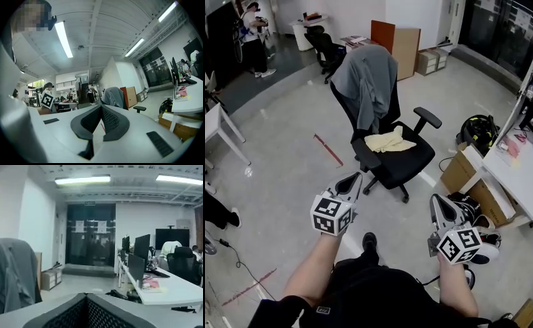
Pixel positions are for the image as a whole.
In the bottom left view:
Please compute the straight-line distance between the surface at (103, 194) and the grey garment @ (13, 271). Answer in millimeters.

about 4003 millimeters

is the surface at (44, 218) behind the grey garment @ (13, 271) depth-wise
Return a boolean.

true

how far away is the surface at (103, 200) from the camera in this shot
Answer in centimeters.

about 396.4 centimeters

